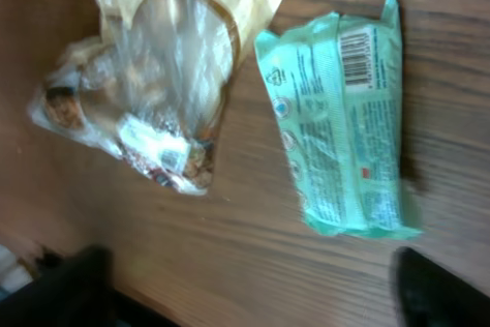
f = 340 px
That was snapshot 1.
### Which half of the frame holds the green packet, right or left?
right

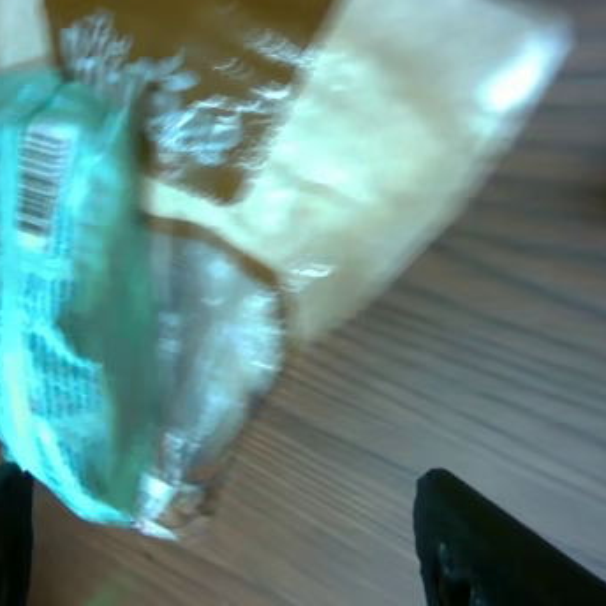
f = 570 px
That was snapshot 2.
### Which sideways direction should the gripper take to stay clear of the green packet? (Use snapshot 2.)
right

